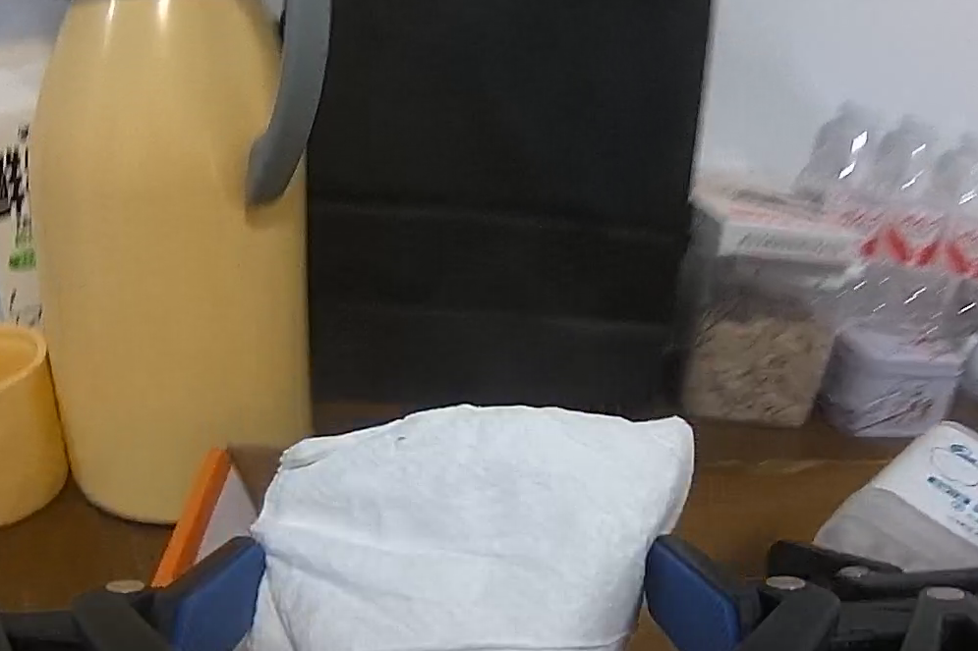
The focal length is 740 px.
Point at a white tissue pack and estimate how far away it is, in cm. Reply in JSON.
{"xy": [473, 566], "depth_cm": 13.2}
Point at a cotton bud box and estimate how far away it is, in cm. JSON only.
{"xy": [954, 486], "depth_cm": 17.6}
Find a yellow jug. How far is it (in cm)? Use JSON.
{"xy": [167, 242], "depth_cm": 29.2}
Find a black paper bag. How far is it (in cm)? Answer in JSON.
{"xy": [513, 153], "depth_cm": 42.6}
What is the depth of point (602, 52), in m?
0.395
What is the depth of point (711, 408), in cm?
48.0
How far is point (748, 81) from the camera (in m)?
0.504
